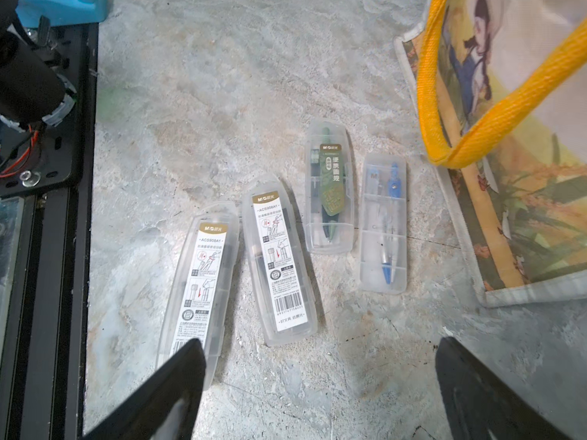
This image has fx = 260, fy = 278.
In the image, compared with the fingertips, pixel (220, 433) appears lower.
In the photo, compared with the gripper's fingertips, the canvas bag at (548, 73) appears higher.
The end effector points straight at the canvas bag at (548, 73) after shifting 103 mm to the right and 85 mm up.
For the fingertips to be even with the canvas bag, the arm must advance 66 mm.
